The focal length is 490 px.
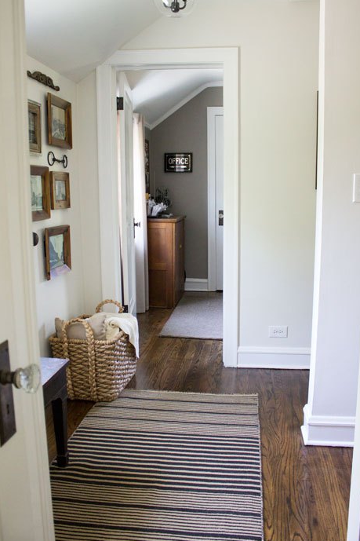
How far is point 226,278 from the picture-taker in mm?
3401

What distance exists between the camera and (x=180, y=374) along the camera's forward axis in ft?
11.1

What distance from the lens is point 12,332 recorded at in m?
0.92

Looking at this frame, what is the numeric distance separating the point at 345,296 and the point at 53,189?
1732mm

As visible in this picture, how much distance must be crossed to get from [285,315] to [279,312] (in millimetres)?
47

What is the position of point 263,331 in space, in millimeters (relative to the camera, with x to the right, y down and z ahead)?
(589, 433, 3463)

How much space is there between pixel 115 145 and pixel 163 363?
159 centimetres

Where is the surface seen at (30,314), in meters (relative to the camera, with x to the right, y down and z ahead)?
(-0.30, 0.09, 0.99)

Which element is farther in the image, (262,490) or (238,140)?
(238,140)

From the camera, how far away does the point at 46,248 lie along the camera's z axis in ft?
9.15

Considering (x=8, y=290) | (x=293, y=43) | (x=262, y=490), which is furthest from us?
(x=293, y=43)

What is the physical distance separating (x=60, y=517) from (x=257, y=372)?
6.01ft

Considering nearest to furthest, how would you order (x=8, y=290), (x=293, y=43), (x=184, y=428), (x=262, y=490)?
(x=8, y=290) → (x=262, y=490) → (x=184, y=428) → (x=293, y=43)

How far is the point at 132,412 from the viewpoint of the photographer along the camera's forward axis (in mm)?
2793

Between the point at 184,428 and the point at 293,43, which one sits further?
the point at 293,43

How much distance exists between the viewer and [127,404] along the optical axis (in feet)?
9.48

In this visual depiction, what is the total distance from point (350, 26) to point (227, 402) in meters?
2.07

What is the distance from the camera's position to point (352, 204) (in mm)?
2218

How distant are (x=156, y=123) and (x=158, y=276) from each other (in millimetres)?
1922

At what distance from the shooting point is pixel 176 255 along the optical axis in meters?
5.28

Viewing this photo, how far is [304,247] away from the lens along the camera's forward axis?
3.36 metres

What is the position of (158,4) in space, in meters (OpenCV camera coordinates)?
(-0.09, -1.10, 2.01)

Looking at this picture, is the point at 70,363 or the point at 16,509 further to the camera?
the point at 70,363
